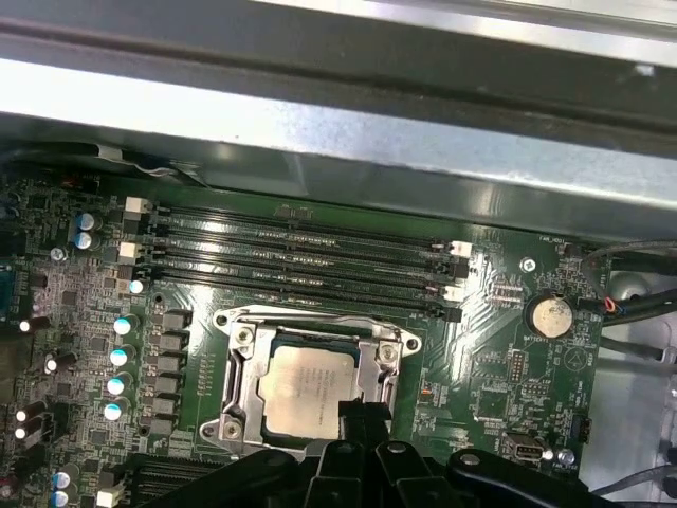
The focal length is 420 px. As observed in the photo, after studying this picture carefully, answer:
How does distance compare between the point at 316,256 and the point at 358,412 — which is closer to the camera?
the point at 358,412

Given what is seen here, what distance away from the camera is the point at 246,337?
0.665ft

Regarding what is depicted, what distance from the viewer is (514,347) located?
213mm

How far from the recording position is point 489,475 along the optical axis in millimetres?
101

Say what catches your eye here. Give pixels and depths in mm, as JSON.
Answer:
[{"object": "green motherboard", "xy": [497, 370], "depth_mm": 213}, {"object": "round coin battery", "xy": [549, 313], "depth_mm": 207}, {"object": "cpu", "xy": [308, 391], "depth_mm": 202}]

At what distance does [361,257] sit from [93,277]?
13.3cm

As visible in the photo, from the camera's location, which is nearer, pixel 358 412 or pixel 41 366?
pixel 358 412

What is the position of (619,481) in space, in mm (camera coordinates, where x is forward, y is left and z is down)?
(232, -158, 124)

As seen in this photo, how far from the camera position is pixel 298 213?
0.205 m

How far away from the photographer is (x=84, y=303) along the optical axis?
0.205 meters

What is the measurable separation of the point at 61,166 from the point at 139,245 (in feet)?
0.185

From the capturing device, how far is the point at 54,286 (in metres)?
0.205

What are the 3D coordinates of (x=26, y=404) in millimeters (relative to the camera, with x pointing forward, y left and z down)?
(205, 154, 72)

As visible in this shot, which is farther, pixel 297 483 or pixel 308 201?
pixel 308 201

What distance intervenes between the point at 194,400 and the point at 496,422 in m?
0.155

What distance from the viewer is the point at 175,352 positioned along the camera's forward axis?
0.206 metres

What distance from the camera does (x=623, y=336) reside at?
9.12 inches

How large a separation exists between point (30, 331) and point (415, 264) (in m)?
0.186
